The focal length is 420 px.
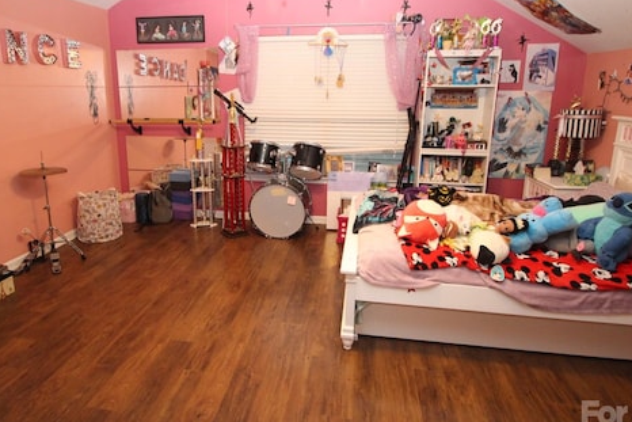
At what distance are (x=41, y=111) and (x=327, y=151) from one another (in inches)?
108

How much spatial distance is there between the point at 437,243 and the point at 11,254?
3.33 meters

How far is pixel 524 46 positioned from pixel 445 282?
2875 millimetres

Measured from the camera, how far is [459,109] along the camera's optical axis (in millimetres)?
4185

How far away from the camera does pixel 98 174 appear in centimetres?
437

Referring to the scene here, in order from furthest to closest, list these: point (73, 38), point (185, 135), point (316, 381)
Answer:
point (185, 135), point (73, 38), point (316, 381)

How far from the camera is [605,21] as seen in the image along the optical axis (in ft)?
10.2

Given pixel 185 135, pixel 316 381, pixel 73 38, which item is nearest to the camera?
pixel 316 381

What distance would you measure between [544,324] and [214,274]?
7.52 feet

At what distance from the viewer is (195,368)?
2266mm

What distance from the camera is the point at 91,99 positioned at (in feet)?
13.6

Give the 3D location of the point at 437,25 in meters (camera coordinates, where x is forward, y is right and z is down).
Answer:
(3.78, 1.09, -1.68)

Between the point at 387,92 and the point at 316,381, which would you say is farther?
the point at 387,92

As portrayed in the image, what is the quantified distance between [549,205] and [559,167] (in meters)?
1.42

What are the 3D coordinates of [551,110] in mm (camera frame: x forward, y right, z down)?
(4181, 2269, -983)

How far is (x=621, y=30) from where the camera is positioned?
10.2 feet

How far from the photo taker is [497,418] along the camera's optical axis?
2.03m

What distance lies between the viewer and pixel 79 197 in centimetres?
390

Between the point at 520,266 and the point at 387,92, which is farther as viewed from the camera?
the point at 387,92

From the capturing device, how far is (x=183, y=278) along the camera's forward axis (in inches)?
129

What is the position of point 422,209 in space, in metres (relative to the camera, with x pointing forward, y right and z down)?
(2.65, 0.65, -0.01)

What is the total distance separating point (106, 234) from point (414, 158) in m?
3.20

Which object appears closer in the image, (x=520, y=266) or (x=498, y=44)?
(x=520, y=266)
